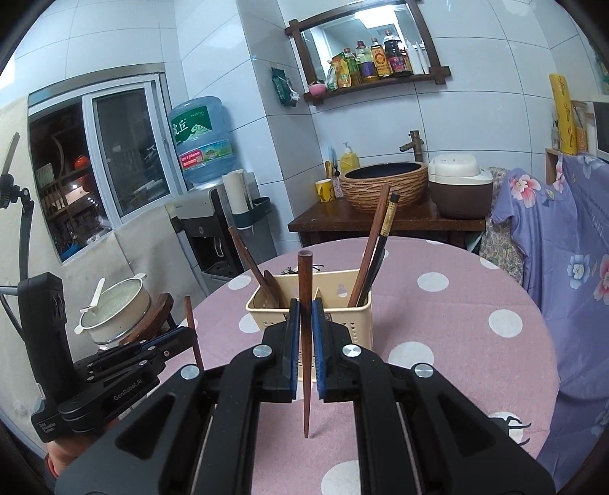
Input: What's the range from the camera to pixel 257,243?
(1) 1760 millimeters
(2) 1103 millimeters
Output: 2
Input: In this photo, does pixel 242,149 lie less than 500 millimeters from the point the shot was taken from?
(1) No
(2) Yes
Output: 1
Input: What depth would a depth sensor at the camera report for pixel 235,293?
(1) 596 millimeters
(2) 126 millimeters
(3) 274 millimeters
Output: 1
